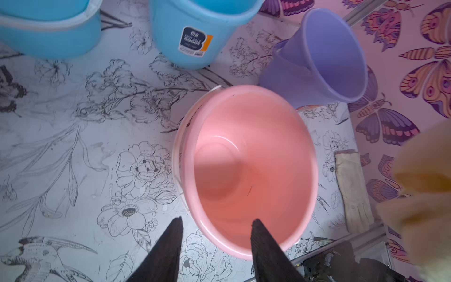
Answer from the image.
Gripper direction (vertical, image) to get away from the sky-blue bucket at (195, 26): down.
To align with the gripper, the sky-blue bucket at (195, 26) must be shifted in the image frame to the right.
The gripper backs away from the salmon-pink bucket at (245, 168) by moving to the left.
Judged by distance to the camera, the sky-blue bucket at (195, 26) versus the salmon-pink bucket at (245, 168) is closer.
